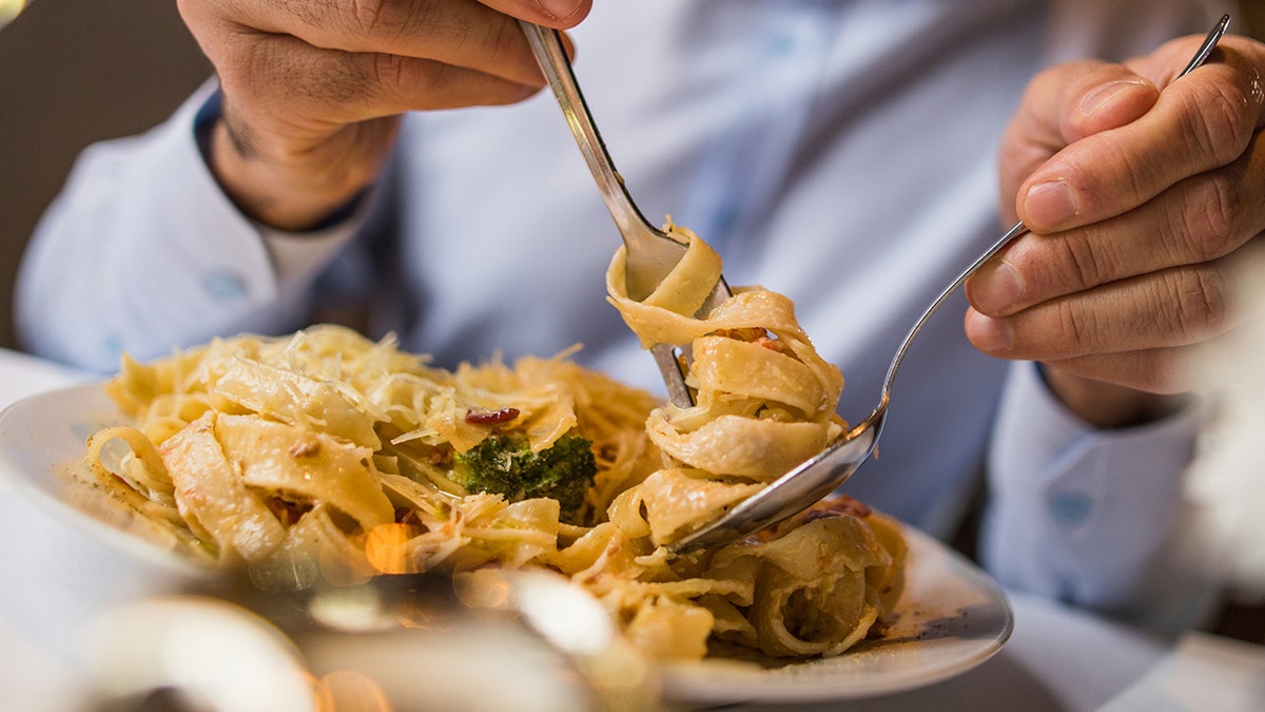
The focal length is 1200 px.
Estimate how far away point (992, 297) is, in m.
0.315
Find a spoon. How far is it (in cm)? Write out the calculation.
Location: (856, 437)
Edge pixels: (682, 552), (1228, 16)
Span in the image = sqrt((1228 - 682)**2 + (552 - 16)**2) = 765 px
Physical span ~ 17.8 cm
Depth = focal length * physical span / span in the image = 1200 * 17.8 / 765 = 27.9 cm
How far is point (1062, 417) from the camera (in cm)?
47.7
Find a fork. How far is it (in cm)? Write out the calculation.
Location: (621, 207)
Edge pixels: (533, 24), (694, 401)
Span in the image = sqrt((694 - 533)**2 + (401 - 24)**2) = 410 px
Physical span ~ 11.1 cm
Depth = focal length * physical span / span in the image = 1200 * 11.1 / 410 = 32.5 cm
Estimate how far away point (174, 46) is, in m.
0.348
